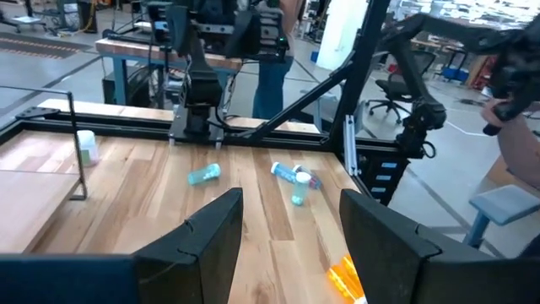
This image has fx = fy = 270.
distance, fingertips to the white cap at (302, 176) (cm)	38.9
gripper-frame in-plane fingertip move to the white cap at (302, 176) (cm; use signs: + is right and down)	[4.4, 15.2]
